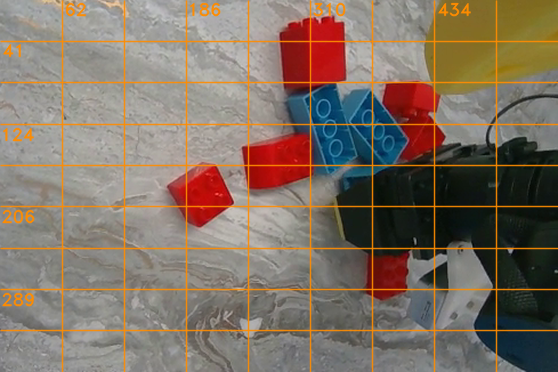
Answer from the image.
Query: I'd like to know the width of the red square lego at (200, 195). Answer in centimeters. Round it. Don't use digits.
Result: three centimetres
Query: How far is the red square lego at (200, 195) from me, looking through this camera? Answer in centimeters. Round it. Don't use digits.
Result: twenty-nine centimetres
